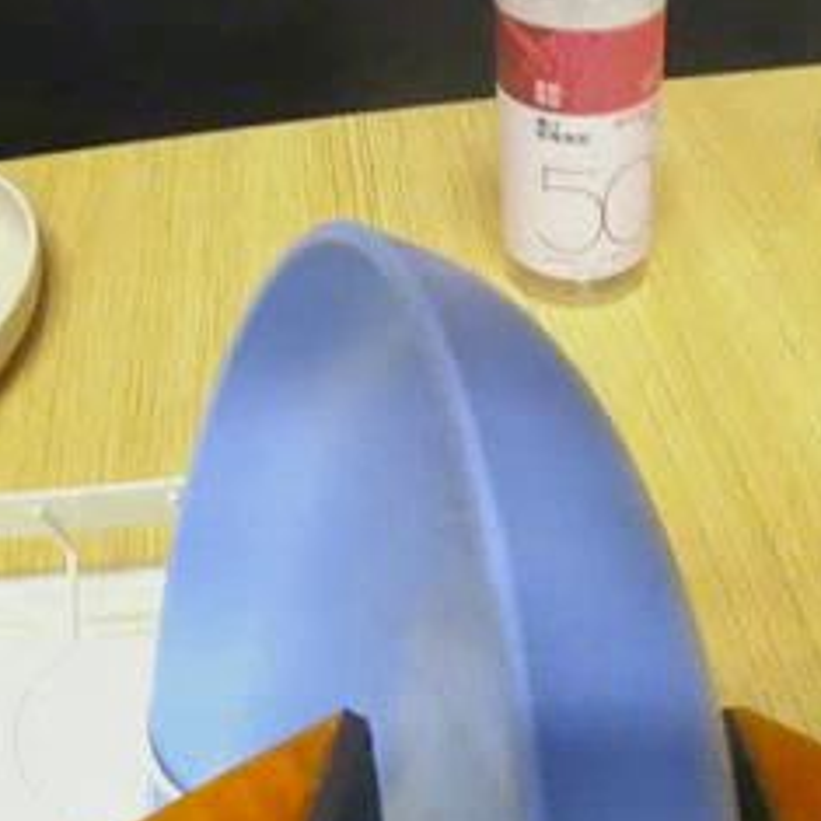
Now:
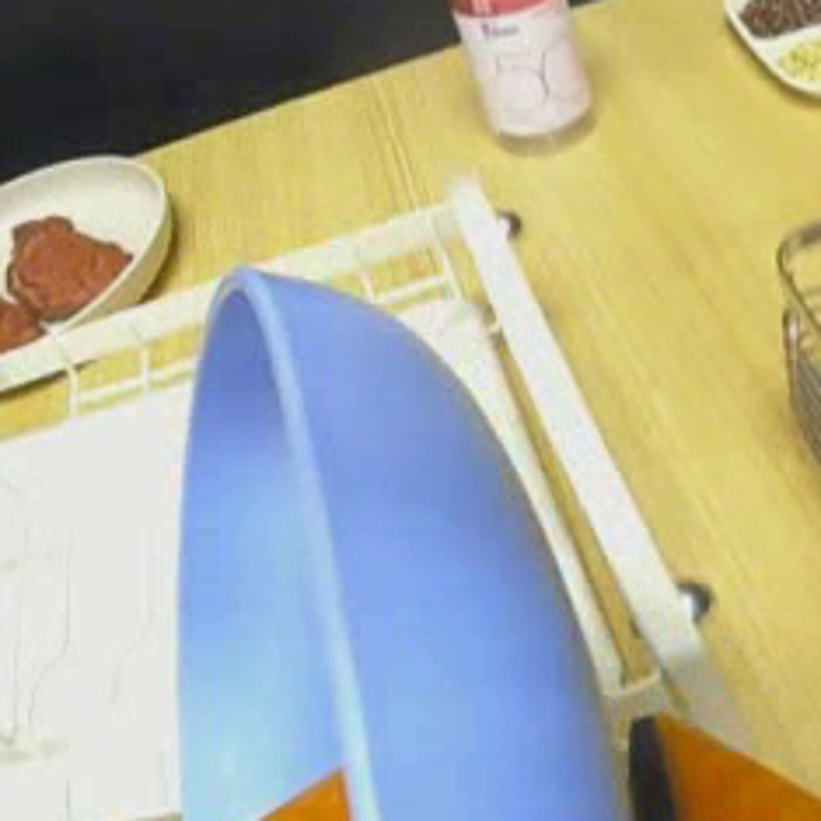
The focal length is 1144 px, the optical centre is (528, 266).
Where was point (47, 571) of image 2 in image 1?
out of view
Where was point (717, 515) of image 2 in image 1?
out of view
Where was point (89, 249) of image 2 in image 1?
out of view
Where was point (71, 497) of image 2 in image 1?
out of view
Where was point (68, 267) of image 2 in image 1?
out of view
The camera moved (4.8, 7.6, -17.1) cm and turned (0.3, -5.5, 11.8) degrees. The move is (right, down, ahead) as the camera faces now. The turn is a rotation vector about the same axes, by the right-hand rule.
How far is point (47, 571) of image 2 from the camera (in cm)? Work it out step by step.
Match in image 1: out of view, so can't triangulate
Depth by eye ≈ 41.6 cm
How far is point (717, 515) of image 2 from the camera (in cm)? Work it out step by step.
Match in image 1: out of view, so can't triangulate
Depth by eye ≈ 36.9 cm
